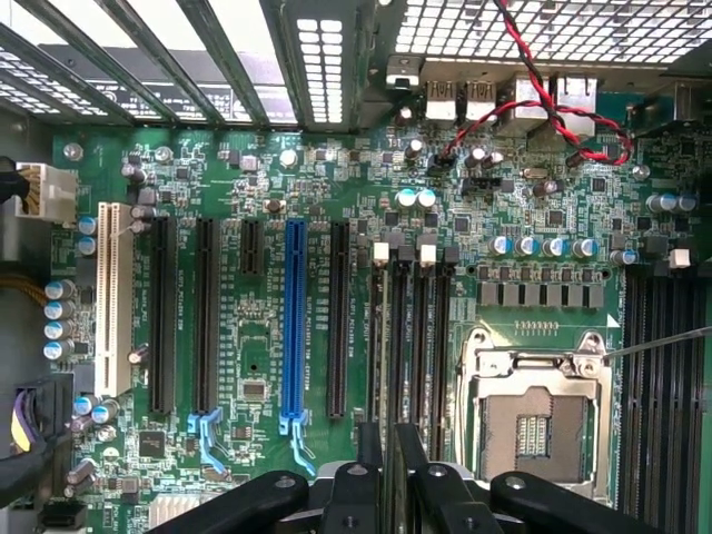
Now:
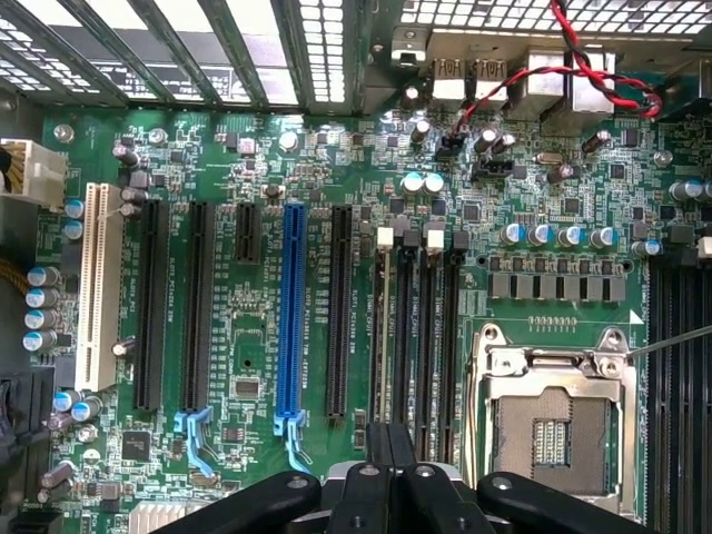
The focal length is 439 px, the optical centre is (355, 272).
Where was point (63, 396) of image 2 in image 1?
[83, 401]
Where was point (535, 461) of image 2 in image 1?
[519, 453]
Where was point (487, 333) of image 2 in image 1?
[476, 337]
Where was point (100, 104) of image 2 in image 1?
[107, 123]
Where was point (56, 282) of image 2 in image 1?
[71, 294]
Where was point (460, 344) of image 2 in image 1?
[450, 347]
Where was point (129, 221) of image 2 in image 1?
[139, 237]
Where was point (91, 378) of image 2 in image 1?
[110, 385]
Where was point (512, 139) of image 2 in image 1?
[500, 157]
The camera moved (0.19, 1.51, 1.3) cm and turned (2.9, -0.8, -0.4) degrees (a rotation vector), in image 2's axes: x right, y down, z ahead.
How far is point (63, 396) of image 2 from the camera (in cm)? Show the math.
In image 1: (83, 401)
Lens distortion: small
With the camera's turn undone = (83, 401) rotated by (-2.9, 0.8, 0.4) degrees = (86, 422)
Disparity in y = 422 - 396 = 26 px
Pixels from centre = 422 - 272 = 150 px
Depth = (focal length * move down - pixels from centre * move ahead) / disparity = (439 * 1.51 - 150 * 1.3) / 26 = (662.89 - 195) / 26 = 467.89 / 26 = 18.0 cm
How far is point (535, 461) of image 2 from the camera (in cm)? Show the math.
In image 1: (519, 453)
Lens distortion: small
With the camera's turn undone = (519, 453) rotated by (-2.9, 0.8, 0.4) degrees = (528, 482)
Disparity in y = 482 - 461 = 21 px
Pixels from centre = 482 - 272 = 210 px
Depth = (focal length * move down - pixels from centre * move ahead) / disparity = (439 * 1.51 - 210 * 1.3) / 21 = (662.89 - 273) / 21 = 389.89 / 21 = 18.6 cm
